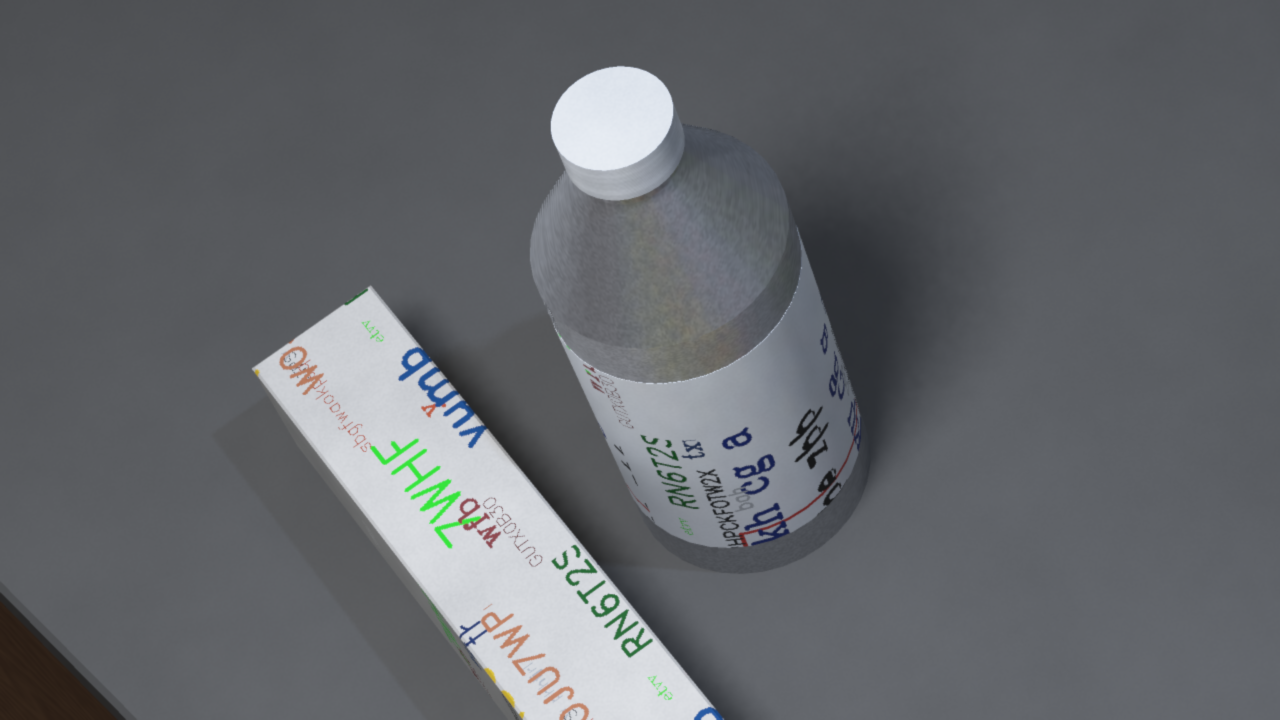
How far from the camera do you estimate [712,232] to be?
37.16 inches

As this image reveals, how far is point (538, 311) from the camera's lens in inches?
43.71

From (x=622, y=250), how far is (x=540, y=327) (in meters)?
0.168

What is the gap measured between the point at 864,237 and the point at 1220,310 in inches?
4.12

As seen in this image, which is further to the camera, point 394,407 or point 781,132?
point 781,132

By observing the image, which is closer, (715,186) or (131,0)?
(715,186)

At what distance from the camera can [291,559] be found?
108.5 centimetres

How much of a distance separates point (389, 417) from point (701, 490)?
9.3 centimetres

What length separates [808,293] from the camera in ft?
3.227

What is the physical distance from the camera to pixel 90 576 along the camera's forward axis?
109.7cm

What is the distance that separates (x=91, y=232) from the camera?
116.1cm

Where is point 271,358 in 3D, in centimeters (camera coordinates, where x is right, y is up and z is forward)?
(-10.1, 0.0, 106.7)

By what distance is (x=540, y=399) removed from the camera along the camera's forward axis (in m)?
1.094

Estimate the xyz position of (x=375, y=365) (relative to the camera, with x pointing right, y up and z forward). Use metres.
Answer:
(-0.072, -0.002, 1.058)

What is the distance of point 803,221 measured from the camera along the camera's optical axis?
43.54 inches
